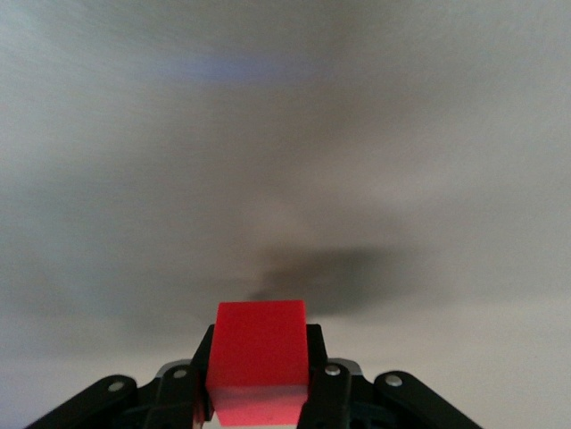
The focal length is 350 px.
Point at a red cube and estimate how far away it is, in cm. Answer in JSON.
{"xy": [259, 353], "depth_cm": 12.5}
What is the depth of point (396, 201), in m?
0.126
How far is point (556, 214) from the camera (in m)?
0.123
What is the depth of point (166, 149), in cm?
12.4
